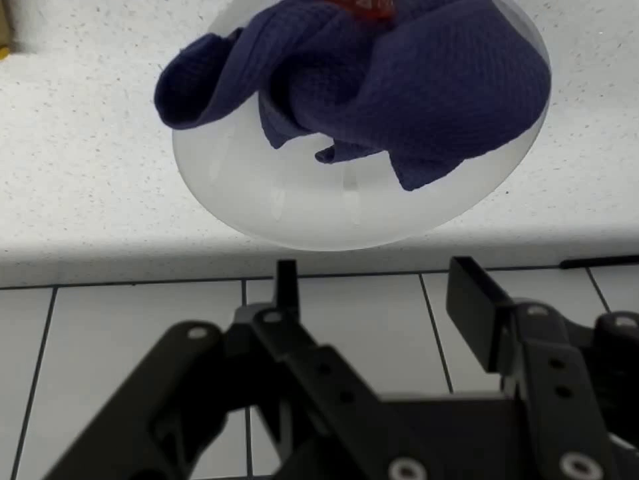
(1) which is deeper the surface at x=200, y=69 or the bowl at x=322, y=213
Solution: Farther: the bowl at x=322, y=213
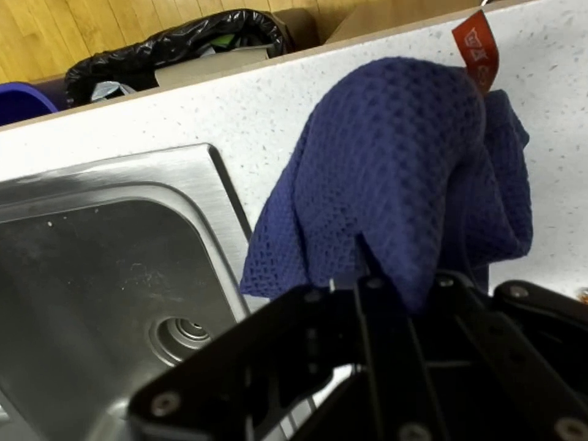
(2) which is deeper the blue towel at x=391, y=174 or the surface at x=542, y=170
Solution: Farther: the surface at x=542, y=170
